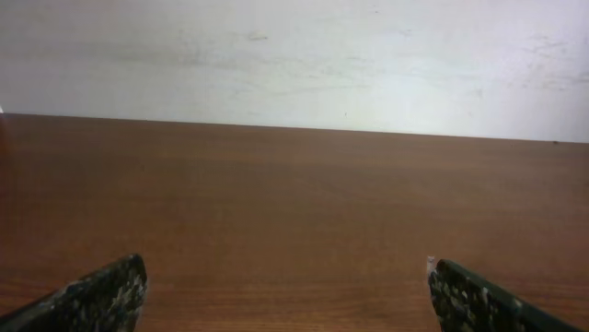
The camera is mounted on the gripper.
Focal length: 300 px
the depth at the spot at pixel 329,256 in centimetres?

roughly 32.6 centimeters

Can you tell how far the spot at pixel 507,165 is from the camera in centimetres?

roughly 54.4 centimeters

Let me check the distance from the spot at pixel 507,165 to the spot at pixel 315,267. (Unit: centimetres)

roughly 45.0 centimeters

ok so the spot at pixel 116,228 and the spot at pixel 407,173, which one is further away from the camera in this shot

the spot at pixel 407,173

